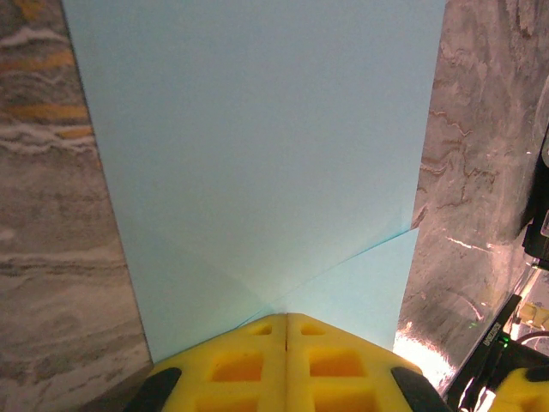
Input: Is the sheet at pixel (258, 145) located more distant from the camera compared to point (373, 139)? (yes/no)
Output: no
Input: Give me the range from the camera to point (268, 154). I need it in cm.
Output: Around 7 cm.
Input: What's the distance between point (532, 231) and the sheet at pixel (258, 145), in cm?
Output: About 34 cm apart.
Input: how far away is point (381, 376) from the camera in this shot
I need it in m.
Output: The depth is 0.06 m.
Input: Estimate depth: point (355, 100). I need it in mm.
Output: About 88 mm.
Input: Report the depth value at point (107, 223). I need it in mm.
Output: Depth: 53 mm.
